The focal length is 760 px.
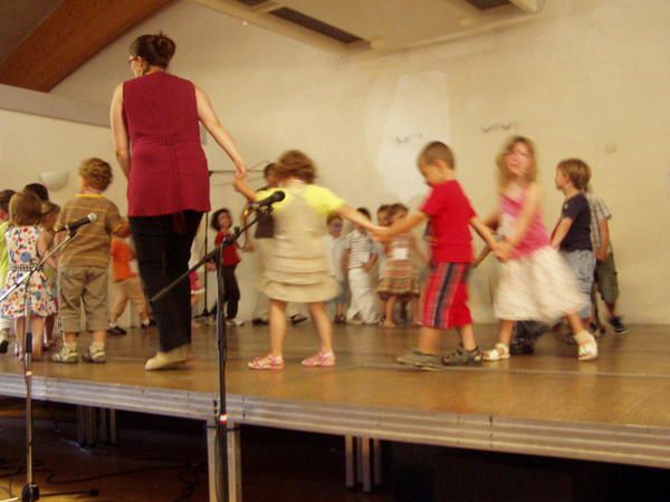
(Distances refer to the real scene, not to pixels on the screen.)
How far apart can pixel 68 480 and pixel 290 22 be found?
5618mm

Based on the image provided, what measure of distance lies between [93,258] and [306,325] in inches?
166

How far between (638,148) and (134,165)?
19.0 ft

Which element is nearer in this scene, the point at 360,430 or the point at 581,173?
the point at 360,430

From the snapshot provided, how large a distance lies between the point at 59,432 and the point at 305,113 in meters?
5.61

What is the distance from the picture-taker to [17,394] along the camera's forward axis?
4.37 m

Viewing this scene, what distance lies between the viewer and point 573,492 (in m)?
2.75

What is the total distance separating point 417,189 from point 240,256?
3.13 metres

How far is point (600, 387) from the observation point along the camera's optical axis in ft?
10.5

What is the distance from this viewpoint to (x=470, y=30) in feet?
29.0

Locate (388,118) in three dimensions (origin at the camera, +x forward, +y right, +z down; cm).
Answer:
(956, 67, -167)

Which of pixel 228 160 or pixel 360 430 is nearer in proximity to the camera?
pixel 360 430

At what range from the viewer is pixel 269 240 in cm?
408

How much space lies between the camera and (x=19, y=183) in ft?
29.1

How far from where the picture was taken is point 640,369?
3.82m

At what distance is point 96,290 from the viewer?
4863mm

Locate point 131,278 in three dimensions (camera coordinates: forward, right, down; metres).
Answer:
(8.41, -2.26, 0.30)

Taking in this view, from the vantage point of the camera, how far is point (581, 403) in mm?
2770

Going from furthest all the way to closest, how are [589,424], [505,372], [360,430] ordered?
[505,372] > [360,430] > [589,424]

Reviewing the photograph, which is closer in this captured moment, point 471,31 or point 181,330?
point 181,330

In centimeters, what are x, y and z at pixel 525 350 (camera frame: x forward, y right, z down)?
(472, 119, 62)

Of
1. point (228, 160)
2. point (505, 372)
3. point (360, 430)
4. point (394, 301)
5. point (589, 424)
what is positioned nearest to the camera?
point (589, 424)

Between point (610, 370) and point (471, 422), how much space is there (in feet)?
4.90
